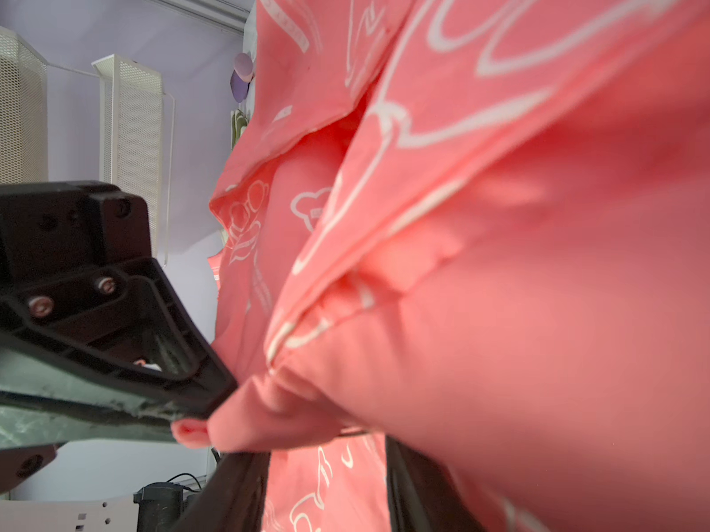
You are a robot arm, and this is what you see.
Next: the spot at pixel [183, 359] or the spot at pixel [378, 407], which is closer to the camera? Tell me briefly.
Looks like the spot at pixel [378, 407].

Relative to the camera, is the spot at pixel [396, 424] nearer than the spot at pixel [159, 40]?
yes

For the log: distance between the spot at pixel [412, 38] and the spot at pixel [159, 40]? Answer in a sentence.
I'd say 67.5 centimetres.

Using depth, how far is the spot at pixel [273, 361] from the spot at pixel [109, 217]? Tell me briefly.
About 10.9 centimetres.

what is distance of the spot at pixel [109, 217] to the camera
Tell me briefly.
Around 11.9 centimetres.

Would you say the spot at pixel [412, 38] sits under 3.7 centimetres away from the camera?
no

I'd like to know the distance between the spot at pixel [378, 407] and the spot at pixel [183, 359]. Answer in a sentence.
The distance is about 7.1 centimetres.

